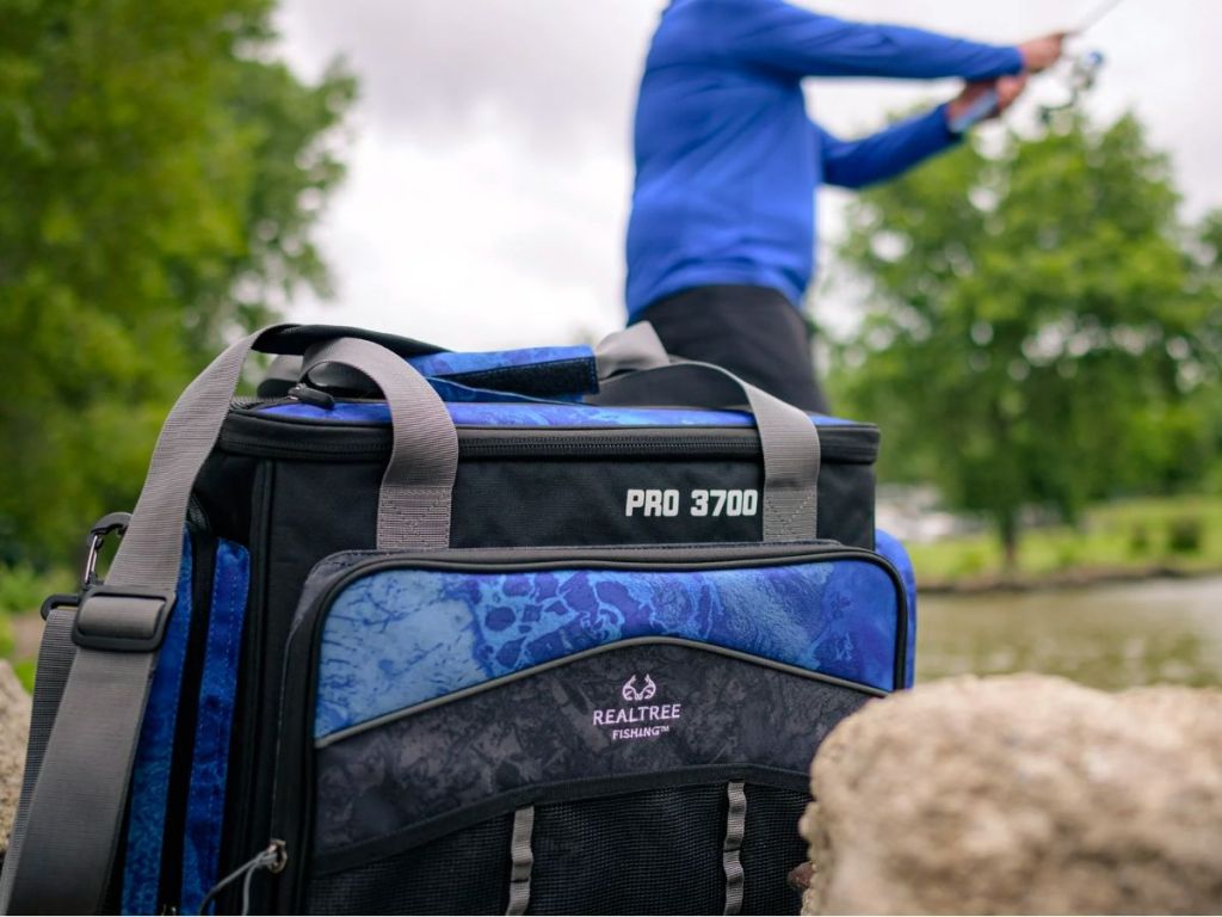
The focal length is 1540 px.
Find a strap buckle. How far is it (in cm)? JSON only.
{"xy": [122, 619], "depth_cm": 90.2}
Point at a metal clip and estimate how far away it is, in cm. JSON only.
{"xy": [98, 542], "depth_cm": 100.1}
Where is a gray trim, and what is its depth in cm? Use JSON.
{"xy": [578, 657], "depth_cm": 95.2}
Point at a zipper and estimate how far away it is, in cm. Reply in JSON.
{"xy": [523, 439], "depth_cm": 100.9}
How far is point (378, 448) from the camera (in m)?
0.962
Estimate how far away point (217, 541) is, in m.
0.965
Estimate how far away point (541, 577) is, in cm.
95.7
